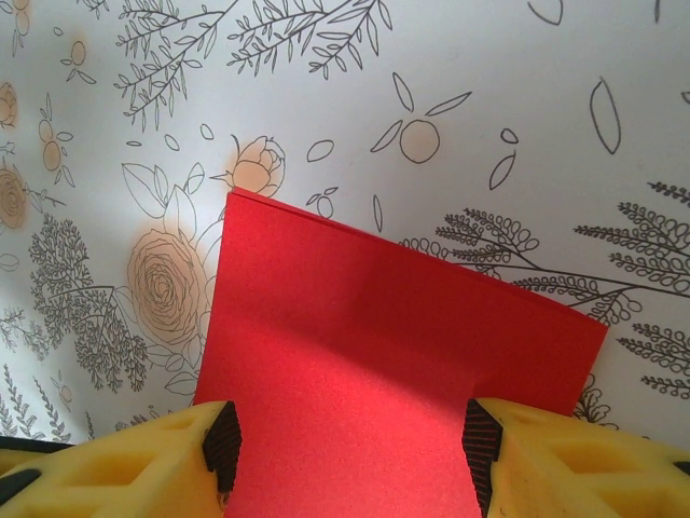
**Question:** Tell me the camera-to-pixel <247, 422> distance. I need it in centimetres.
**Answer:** 12.8 cm

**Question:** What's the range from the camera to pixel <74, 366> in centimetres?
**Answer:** 17.7 cm

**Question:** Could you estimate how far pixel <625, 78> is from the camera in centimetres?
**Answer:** 7.2 cm

